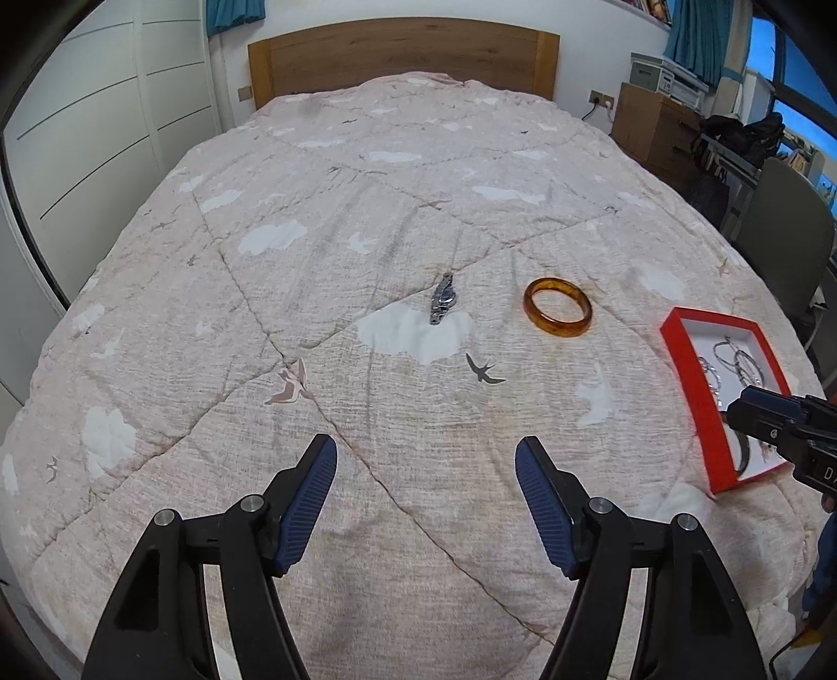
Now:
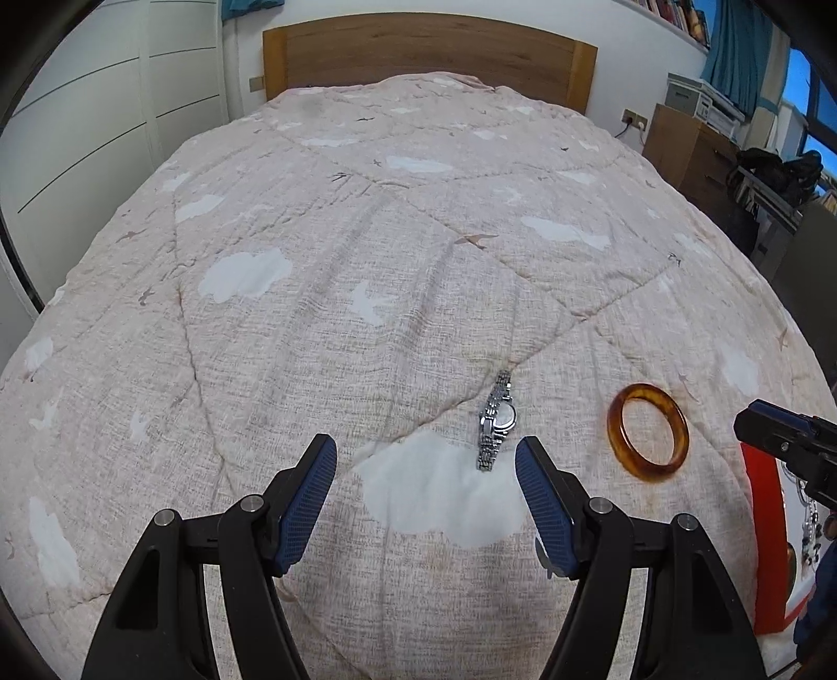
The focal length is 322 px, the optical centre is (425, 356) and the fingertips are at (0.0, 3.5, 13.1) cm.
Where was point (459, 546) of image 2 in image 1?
[418, 361]
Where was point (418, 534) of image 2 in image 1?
[392, 354]
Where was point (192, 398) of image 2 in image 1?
[243, 307]
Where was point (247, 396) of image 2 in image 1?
[283, 299]
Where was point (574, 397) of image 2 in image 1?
[496, 285]
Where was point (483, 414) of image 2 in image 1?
[434, 296]
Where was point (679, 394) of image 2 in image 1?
[588, 287]
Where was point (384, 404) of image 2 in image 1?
[371, 289]
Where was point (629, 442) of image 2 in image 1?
[539, 310]
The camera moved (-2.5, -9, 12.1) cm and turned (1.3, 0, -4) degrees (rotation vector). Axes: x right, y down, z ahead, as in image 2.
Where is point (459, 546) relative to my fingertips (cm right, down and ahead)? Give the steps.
Match in image 1: (418, 361)
Lens distortion: too large to triangulate
Estimated depth ~ 14.6 cm
Right of the camera ~ 1.8 cm
Down from the camera ~ 9.9 cm
From the fingertips = (right, down, depth) - fingertips = (1.8, 9.9, 14.6) - (0.0, 3.5, 13.1) = (1.8, 6.4, 1.5) cm
Would closing now pinch that exact spot? no
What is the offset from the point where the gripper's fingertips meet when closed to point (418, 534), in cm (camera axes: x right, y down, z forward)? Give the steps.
Match in image 1: (392, 354)
Lens distortion: too large to triangulate
Estimated depth ~ 14.8 cm
Right of the camera ~ -0.3 cm
Down from the camera ~ 9.2 cm
From the fingertips = (right, down, depth) - fingertips = (-0.3, 9.2, 14.8) - (0.0, 3.5, 13.1) = (-0.3, 5.7, 1.7) cm
Would closing now pinch that exact spot? no
